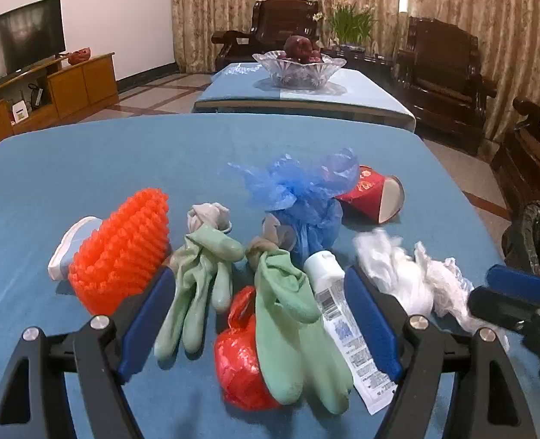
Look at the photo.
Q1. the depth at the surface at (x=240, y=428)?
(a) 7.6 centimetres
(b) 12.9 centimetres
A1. b

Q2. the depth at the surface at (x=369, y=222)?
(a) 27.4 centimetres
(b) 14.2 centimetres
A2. a

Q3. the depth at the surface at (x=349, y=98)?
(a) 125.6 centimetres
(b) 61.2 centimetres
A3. b

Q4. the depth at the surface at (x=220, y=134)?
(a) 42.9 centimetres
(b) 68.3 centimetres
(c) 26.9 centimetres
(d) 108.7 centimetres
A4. a

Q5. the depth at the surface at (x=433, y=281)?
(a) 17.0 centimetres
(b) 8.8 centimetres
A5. a

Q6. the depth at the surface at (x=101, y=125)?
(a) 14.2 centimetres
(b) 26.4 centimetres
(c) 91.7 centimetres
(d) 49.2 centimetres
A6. d

